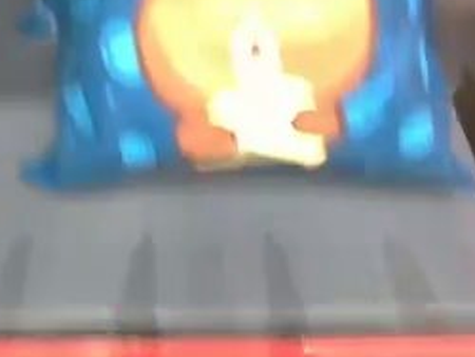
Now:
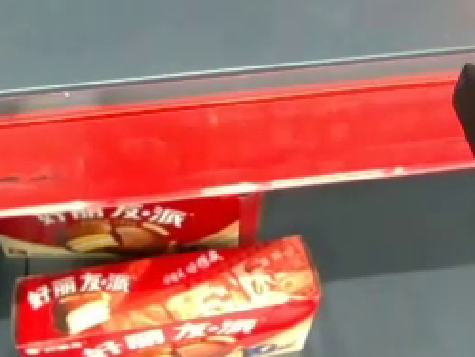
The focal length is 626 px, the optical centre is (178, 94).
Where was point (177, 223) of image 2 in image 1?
hidden
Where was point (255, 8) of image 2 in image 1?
[319, 246]
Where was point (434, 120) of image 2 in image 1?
out of view
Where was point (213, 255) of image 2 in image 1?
out of view
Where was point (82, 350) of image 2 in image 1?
out of view
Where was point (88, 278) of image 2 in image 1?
out of view
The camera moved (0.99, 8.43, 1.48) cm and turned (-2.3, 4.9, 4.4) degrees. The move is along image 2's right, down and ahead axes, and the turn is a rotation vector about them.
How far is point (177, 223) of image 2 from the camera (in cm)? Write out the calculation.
Same point in image 1: hidden, so can't triangulate
Depth by eye ≈ 55.1 cm
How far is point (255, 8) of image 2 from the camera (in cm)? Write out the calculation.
Same point in image 1: (319, 246)
Lens distortion: small
Corrected for the turn = (319, 246) rotated by (2.3, -4.9, -4.4) degrees = (273, 209)
Shift in y = 209 − 8 = 201 px
Pixels from centre = 209 − 94 = 115 px
Depth = (focal length × move down − pixels from centre × move ahead) ÷ shift = (626 × 8.43 − 115 × 1.48) ÷ 201 = (5277.18 − 170.2) ÷ 201 = 5106.98 ÷ 201 = 25.4 cm
